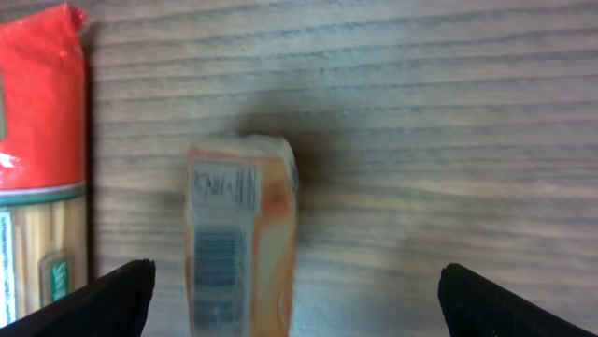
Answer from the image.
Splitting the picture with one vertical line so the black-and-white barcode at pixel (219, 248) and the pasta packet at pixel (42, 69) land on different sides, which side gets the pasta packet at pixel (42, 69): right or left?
Left.
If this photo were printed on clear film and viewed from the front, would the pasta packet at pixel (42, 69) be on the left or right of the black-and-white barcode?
Left.
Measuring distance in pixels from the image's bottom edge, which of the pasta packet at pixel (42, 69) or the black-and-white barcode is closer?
The black-and-white barcode.
